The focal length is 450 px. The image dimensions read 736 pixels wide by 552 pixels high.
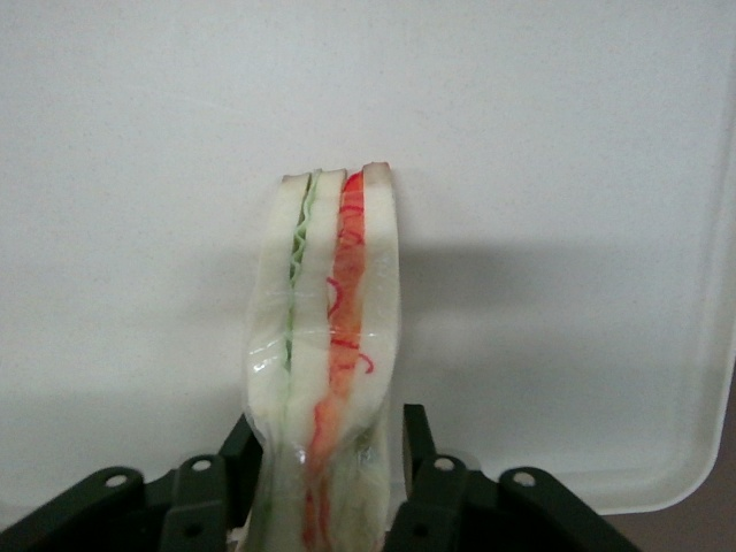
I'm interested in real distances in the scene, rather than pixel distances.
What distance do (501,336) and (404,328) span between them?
0.05 meters

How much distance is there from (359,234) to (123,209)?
10.7 centimetres

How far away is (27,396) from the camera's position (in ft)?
0.67

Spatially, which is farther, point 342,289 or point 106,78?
point 106,78

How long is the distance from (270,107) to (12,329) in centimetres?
15.0

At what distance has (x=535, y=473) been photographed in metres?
0.11

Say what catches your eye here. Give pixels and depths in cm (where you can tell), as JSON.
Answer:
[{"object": "sandwich", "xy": [328, 345], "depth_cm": 13.4}, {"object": "tray", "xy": [575, 173]}]

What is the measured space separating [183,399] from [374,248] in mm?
127

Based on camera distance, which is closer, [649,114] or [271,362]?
[271,362]

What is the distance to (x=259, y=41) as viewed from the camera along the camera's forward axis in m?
0.18

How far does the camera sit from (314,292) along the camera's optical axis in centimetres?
14.3

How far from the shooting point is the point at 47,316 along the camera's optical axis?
19.6cm

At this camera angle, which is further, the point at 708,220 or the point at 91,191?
the point at 708,220

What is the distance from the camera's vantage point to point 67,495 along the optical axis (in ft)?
0.34

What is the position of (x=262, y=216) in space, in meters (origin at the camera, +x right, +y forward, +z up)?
(-0.047, 0.192, 0.028)

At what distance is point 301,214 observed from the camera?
0.16 m

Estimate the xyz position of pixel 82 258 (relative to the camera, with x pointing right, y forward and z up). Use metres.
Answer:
(-0.124, 0.191, 0.010)

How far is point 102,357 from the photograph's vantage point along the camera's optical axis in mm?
202
